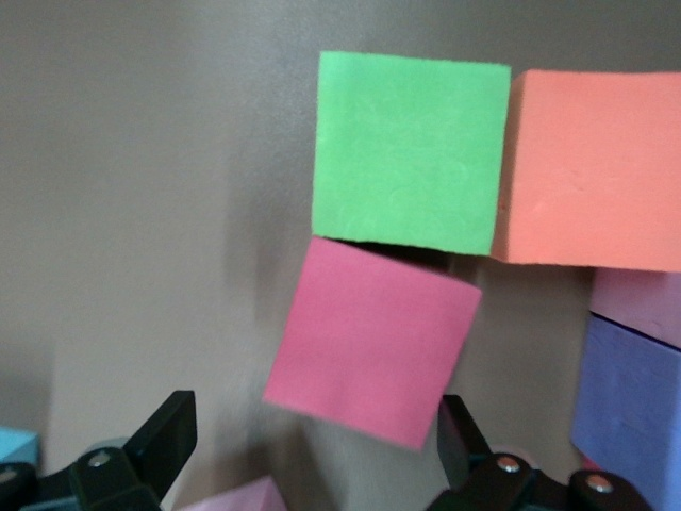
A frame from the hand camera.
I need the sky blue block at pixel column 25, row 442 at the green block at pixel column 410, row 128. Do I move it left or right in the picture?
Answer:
right
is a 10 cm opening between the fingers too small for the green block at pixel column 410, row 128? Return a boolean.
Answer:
false
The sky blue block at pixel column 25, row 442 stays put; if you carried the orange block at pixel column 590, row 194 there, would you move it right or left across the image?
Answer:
left
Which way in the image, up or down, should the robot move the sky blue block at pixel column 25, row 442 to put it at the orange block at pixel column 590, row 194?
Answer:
up
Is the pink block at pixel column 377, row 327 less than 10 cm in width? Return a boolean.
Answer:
true
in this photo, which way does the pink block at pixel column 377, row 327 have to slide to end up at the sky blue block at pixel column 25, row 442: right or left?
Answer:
left
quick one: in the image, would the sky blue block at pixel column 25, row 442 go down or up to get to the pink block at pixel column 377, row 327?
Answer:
up
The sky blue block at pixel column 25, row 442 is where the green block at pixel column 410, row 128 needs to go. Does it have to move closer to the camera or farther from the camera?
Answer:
farther
